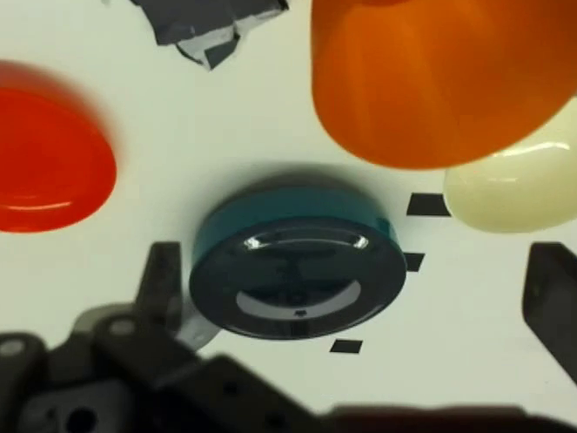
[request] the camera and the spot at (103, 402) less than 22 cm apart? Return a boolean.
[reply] true
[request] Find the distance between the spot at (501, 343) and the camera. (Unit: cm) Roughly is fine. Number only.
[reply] 47
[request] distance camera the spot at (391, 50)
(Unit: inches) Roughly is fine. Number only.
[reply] 9
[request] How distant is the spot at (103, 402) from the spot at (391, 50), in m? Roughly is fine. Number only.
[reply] 0.17
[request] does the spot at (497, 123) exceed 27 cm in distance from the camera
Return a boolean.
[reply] false
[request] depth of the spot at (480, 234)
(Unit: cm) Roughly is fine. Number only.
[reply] 37
